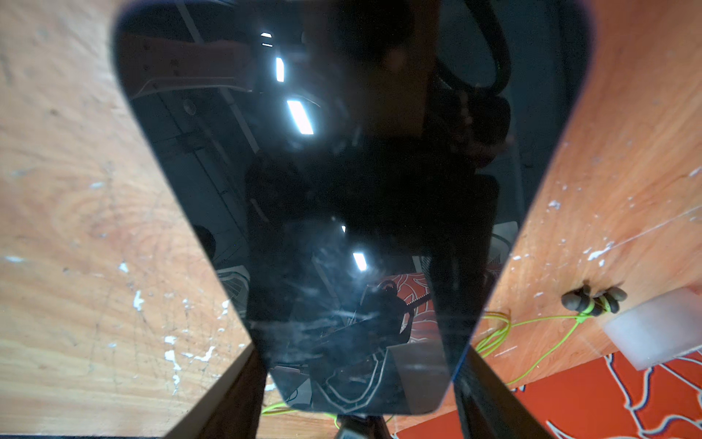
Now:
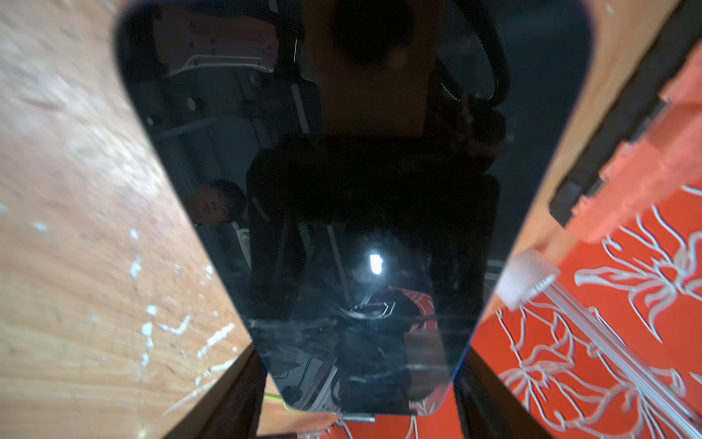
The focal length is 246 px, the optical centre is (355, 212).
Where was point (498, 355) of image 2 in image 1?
[603, 414]
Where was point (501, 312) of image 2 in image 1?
[612, 358]
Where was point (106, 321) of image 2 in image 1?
[124, 348]
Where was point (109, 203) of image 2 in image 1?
[80, 234]
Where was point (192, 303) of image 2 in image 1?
[212, 335]
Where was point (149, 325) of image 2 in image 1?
[171, 352]
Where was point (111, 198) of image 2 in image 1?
[81, 228]
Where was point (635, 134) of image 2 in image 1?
out of view
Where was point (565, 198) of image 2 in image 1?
out of view
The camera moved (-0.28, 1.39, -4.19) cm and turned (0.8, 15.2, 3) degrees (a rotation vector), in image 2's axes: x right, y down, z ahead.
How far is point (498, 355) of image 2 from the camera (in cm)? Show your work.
Same point in image 1: (603, 414)
Lens distortion: small, but non-square pixels can throw off triangulation
Estimated depth: about 67.8 cm
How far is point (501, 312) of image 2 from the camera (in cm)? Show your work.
Same point in image 1: (612, 358)
Lens distortion: small, but non-square pixels can throw off triangulation
Estimated depth: about 73.3 cm
